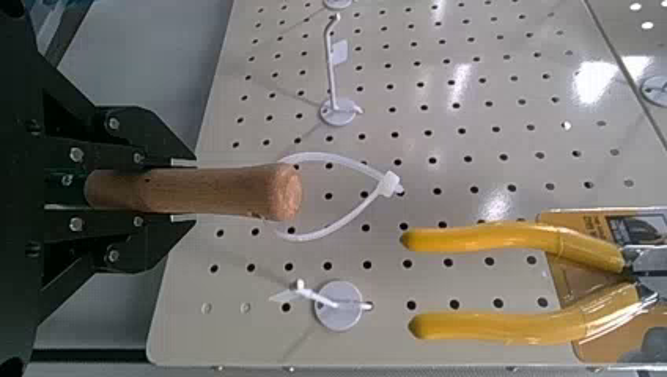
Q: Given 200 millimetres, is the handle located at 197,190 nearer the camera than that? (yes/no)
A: Yes
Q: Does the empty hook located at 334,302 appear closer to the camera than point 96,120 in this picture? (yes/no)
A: No
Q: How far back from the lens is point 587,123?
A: Roughly 28.7 centimetres
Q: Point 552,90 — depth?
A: Roughly 30.7 centimetres
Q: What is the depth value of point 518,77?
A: Roughly 31.8 centimetres
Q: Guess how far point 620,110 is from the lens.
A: Roughly 29.0 centimetres
